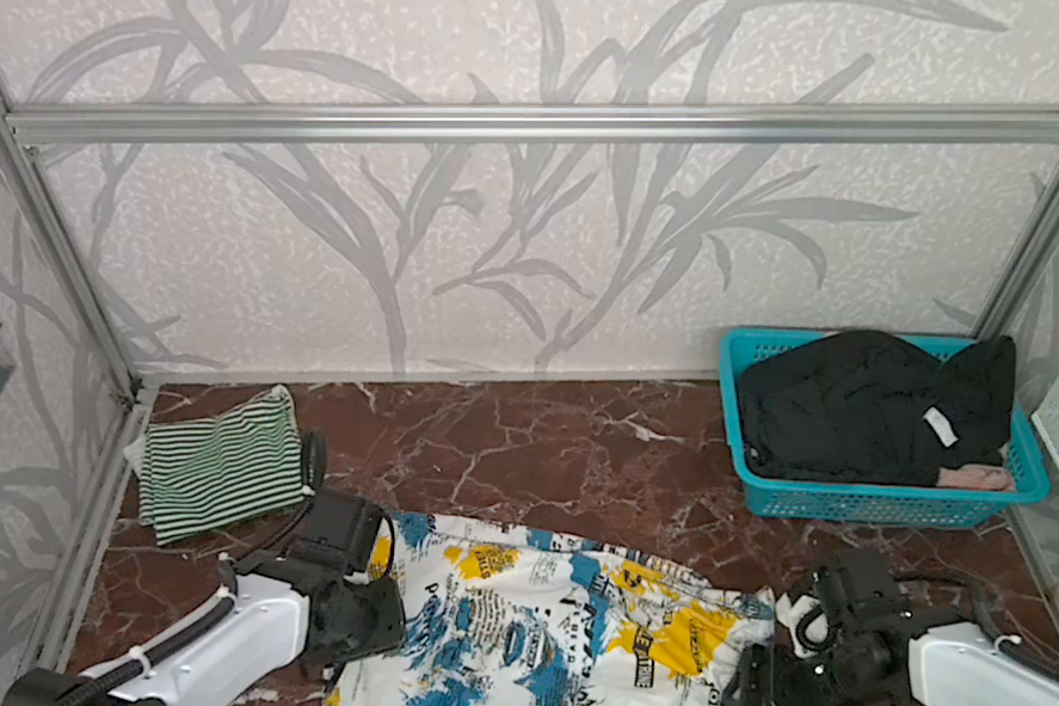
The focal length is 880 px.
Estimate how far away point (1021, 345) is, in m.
1.15
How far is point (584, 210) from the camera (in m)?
1.08
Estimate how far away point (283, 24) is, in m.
0.91
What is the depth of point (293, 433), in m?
1.16
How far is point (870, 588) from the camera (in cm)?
75.0
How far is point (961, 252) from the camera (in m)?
1.13
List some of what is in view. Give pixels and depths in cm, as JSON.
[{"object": "green white striped shirt", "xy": [201, 473], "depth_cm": 110.3}, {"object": "teal plastic laundry basket", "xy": [973, 496], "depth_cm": 103.0}, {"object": "aluminium frame crossbar", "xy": [30, 123], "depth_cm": 95.7}, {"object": "black garment", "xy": [869, 409], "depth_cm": 106.6}]
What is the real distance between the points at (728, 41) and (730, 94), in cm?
5.9
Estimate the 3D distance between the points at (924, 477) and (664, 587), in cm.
34.3
